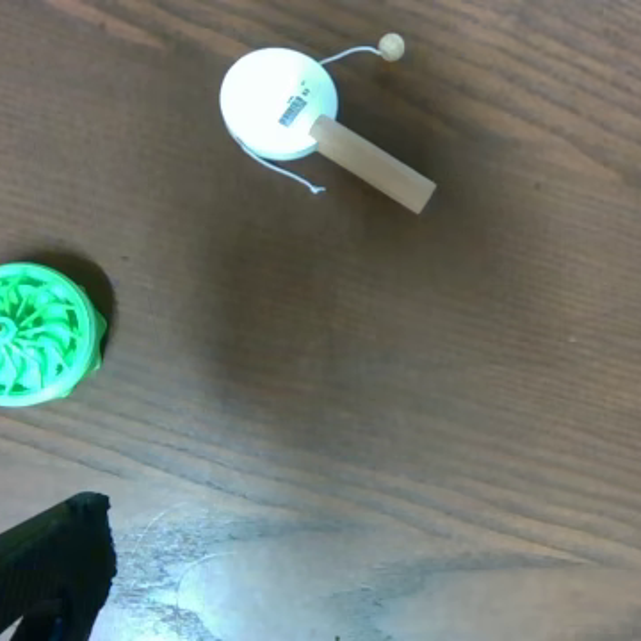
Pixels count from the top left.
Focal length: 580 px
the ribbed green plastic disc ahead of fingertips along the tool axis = 11.5 cm
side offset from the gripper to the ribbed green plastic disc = Left: 12.8 cm
